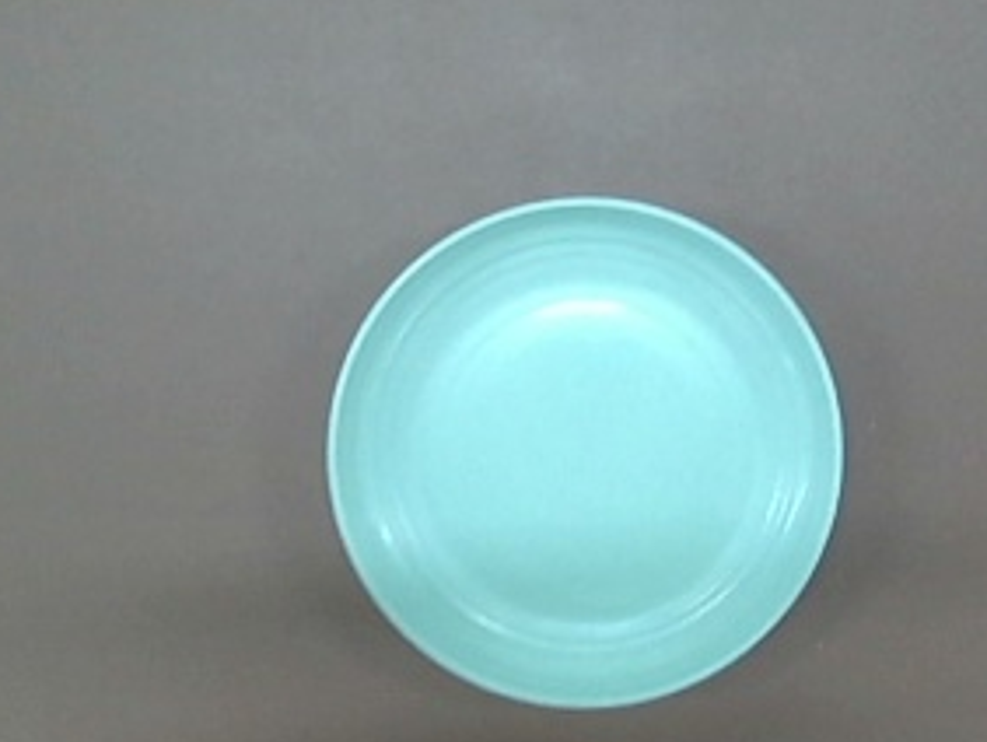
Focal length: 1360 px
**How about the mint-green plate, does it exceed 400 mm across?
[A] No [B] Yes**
[A] No

